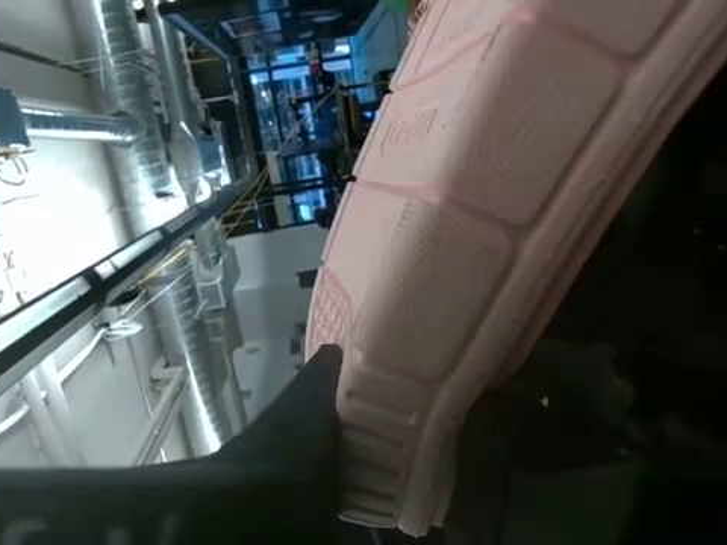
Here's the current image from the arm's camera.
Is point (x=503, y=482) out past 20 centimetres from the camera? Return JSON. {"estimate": false}
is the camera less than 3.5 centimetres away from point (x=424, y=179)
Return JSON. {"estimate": false}
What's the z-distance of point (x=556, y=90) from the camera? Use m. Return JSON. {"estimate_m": 0.066}
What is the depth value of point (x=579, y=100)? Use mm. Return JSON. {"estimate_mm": 67}
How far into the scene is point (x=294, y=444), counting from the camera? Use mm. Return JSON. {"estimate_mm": 62}
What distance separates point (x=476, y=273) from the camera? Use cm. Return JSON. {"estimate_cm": 7.3}
